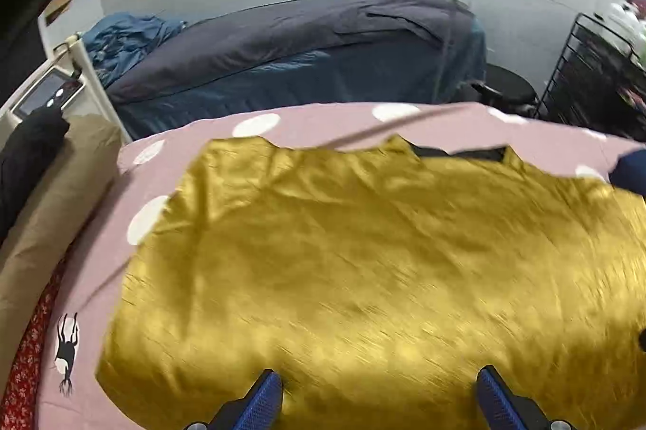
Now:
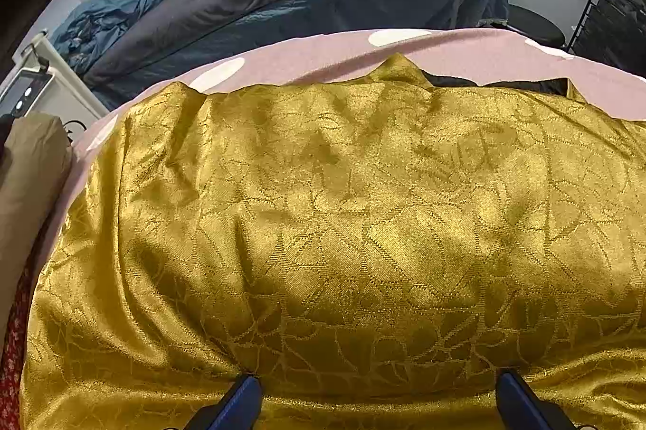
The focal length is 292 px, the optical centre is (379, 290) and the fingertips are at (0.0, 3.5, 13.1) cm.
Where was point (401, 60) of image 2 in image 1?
[397, 138]
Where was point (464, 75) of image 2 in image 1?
[440, 145]
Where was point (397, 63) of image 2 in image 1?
[394, 140]
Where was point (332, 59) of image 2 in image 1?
[349, 127]
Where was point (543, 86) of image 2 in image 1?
[496, 154]
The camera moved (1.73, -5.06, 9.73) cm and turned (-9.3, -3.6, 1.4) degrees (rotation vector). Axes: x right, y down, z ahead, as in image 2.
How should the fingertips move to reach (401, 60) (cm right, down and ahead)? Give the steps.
Match in image 1: (397, 138)
Lens distortion: too large to triangulate
Estimated depth ≈ 14.2 cm
Right of the camera ≈ 1.4 cm
Down from the camera ≈ -14.6 cm
From the fingertips = (right, down, depth) − fingertips = (1.4, -14.6, 14.2) − (0.0, 3.5, 13.1) = (1.4, -18.1, 1.1) cm
If I closed now, would that point be between the fingertips? no
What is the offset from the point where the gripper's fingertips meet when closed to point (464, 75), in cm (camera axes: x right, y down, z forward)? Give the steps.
Match in image 1: (440, 145)
Lens distortion: too large to triangulate
Estimated depth ≈ 20.0 cm
Right of the camera ≈ 7.6 cm
Down from the camera ≈ -19.2 cm
From the fingertips = (right, down, depth) − fingertips = (7.6, -19.2, 20.0) − (0.0, 3.5, 13.1) = (7.6, -22.7, 6.9) cm
If I closed now, would that point be between the fingertips? no
